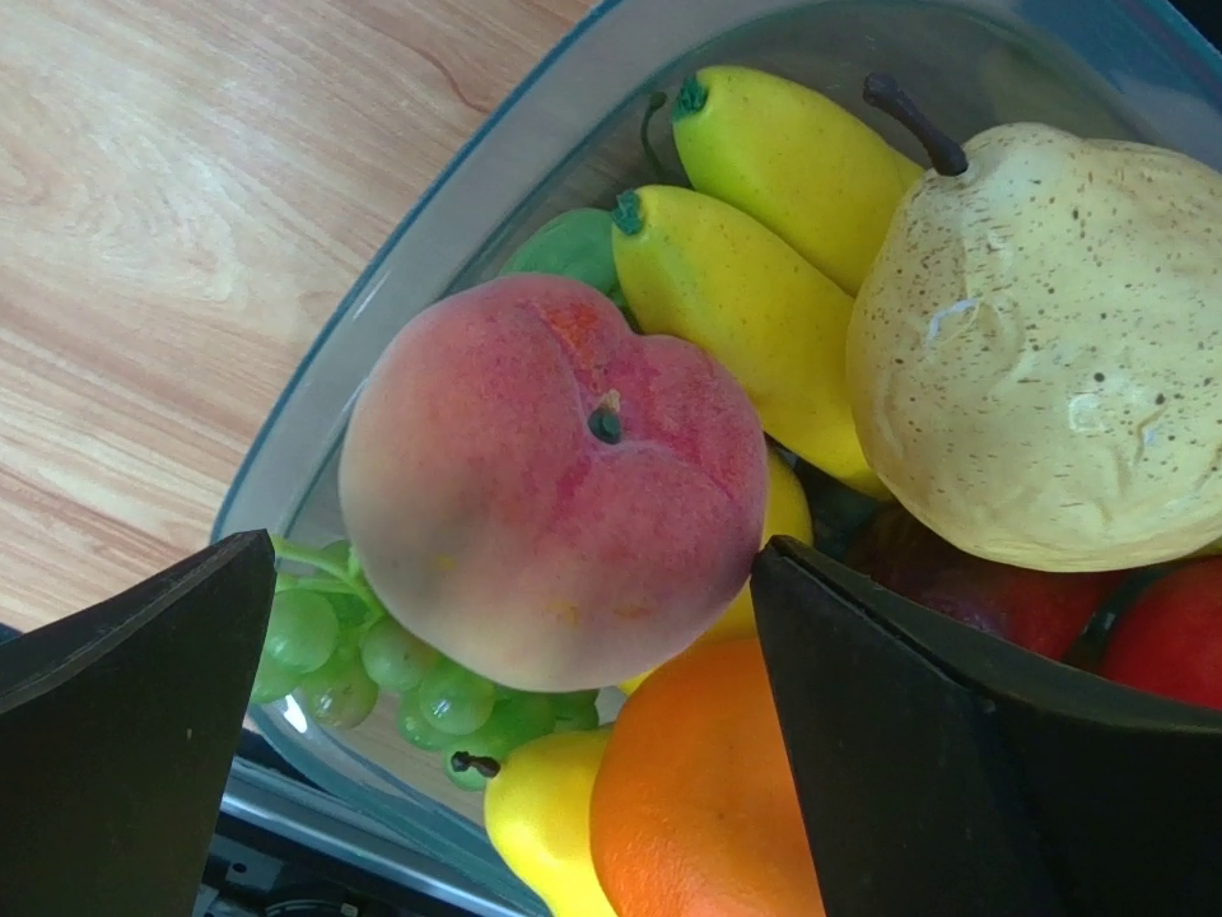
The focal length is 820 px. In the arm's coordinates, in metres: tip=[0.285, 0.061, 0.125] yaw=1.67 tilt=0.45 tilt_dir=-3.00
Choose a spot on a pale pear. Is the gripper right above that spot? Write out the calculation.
Pale pear: at (1087, 326)
Going straight down, the gripper lands at: (505, 550)
Error right in the picture: about 0.090 m
Error up in the picture: about 0.043 m
Picture right, in the arm's axes = (cos(yaw), sin(yaw)) = (cos(1.67), sin(1.67)) = (-0.099, 0.995)
Picture up, in the arm's axes = (-sin(yaw), cos(yaw)) = (-0.995, -0.099)
Move = error right * picture right + error up * picture up = 0.090 * (-0.099, 0.995) + 0.043 * (-0.995, -0.099) = (-0.052, 0.085) m
Goal = tip + move = (0.285, 0.061) + (-0.052, 0.085) = (0.233, 0.146) m
Distance to move = sqrt((-0.052)^2 + 0.085^2) = 0.100 m
Lined up (within 0.02 m)? 0.100 >= 0.02, so no
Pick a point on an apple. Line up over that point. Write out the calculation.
Apple: at (1031, 606)
Going straight down, the gripper lands at: (505, 550)
Error right in the picture: about 0.111 m
Error up in the picture: about -0.025 m
Picture right, in the arm's axes = (cos(yaw), sin(yaw)) = (cos(1.67), sin(1.67)) = (-0.099, 0.995)
Picture up, in the arm's axes = (-sin(yaw), cos(yaw)) = (-0.995, -0.099)
Move = error right * picture right + error up * picture up = 0.111 * (-0.099, 0.995) + (-0.025) * (-0.995, -0.099) = (0.014, 0.113) m
Goal = tip + move = (0.285, 0.061) + (0.014, 0.113) = (0.299, 0.174) m
Distance to move = sqrt(0.014^2 + 0.113^2) = 0.114 m
Lined up already (within 0.02 m)? 0.114 >= 0.02, so no
